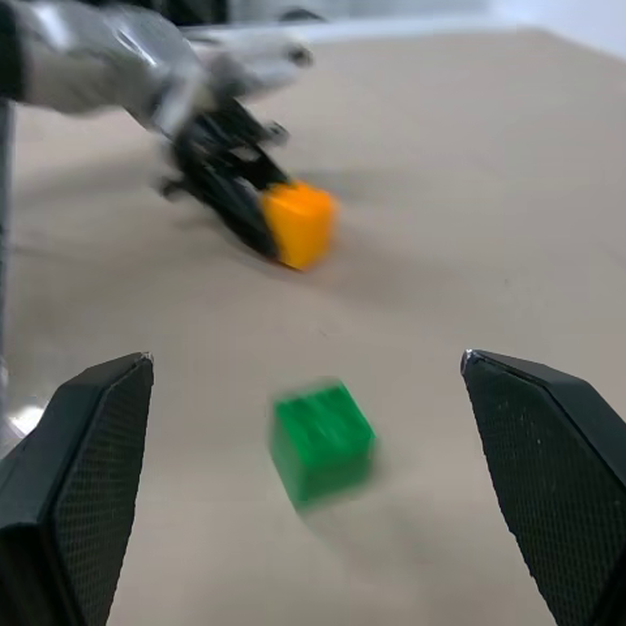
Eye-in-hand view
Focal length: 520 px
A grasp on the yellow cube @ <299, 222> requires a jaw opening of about 4.0 centimetres.
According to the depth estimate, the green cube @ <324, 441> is 18.8 centimetres from the camera.
